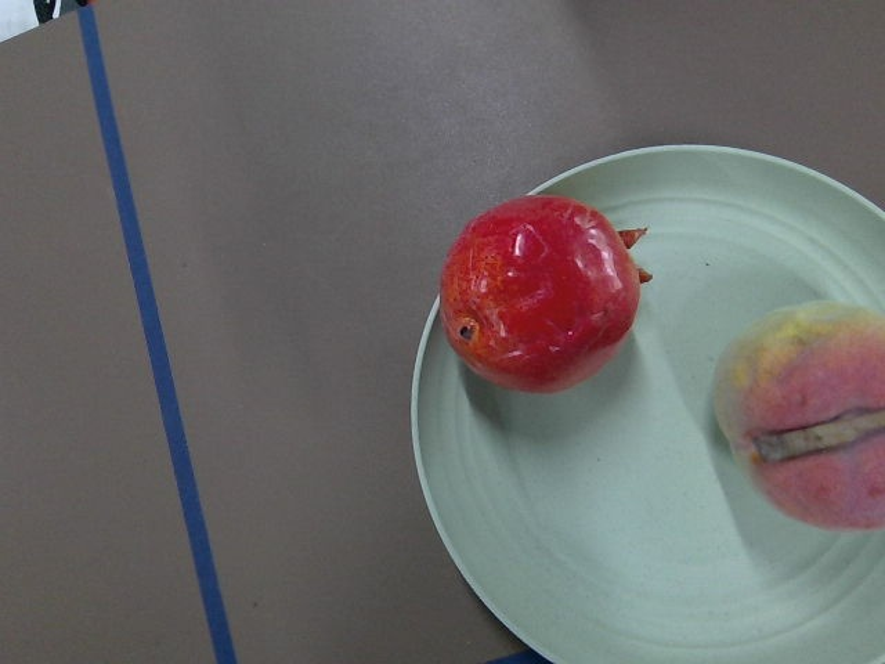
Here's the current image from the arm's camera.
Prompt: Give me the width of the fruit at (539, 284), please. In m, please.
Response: My estimate is 0.073m.

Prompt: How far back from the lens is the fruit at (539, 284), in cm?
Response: Somewhere near 22.7cm.

